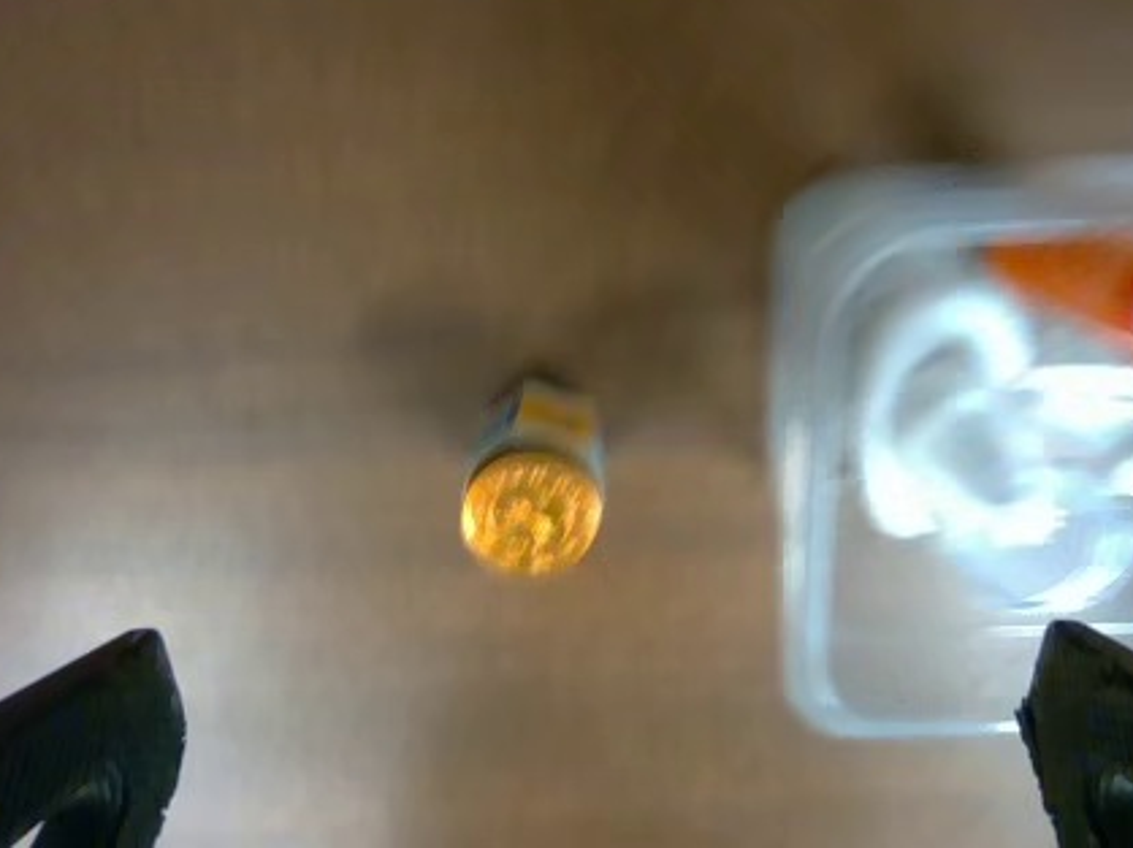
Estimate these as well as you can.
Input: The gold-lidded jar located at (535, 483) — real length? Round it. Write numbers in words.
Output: Six centimetres.
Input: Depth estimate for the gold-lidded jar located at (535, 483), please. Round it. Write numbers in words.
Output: Twenty-four centimetres.
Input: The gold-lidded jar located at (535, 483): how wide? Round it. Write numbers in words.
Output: Four centimetres.
